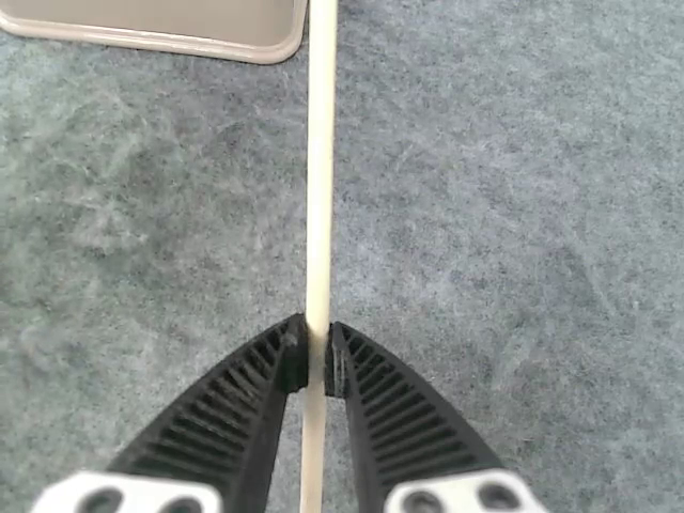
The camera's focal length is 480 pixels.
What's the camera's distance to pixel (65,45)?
About 22.4 cm from the camera.
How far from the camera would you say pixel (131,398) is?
16.2 cm from the camera.
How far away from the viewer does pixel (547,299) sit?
19.1 cm.
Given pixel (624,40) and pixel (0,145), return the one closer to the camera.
pixel (0,145)
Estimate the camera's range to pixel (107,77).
Maybe 21.8 cm.
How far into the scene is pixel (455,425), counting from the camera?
The camera is 9.1 cm from pixel (455,425).
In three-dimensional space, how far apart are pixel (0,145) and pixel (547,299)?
~23.1 cm
